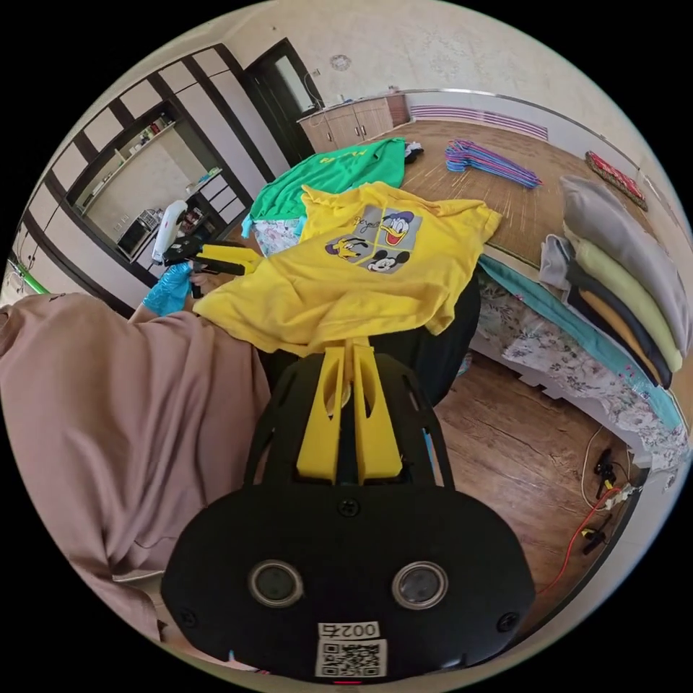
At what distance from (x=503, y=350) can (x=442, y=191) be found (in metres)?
0.61

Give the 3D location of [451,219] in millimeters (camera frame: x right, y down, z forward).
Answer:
(284, -357, 449)

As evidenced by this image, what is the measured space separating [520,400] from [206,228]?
4904 mm

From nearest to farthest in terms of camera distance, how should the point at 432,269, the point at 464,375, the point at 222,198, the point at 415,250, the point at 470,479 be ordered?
the point at 432,269 < the point at 415,250 < the point at 470,479 < the point at 464,375 < the point at 222,198

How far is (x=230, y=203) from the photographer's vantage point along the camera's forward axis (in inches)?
107.99

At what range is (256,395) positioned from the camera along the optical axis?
24.1cm

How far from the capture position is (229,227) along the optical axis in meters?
3.00

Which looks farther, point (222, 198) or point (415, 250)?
point (222, 198)

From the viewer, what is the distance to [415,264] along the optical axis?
435 mm

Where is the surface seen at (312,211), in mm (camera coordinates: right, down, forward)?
(-130, -490, 615)

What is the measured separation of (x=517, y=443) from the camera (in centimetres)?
71.4

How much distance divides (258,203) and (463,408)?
61.21 inches

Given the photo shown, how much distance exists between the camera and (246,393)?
23.3cm

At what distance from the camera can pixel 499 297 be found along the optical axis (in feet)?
1.52

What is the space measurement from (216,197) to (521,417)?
4699 millimetres

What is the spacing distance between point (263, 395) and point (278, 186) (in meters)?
1.26

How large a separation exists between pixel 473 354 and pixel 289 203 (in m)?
1.19

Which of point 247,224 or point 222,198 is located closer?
point 247,224

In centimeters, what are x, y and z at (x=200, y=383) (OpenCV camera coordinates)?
(-17.8, 4.1, 20.2)

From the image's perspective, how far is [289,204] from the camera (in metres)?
0.79

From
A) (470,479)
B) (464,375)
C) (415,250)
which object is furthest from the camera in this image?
(464,375)

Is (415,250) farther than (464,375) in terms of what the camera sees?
No

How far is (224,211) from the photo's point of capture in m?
2.75
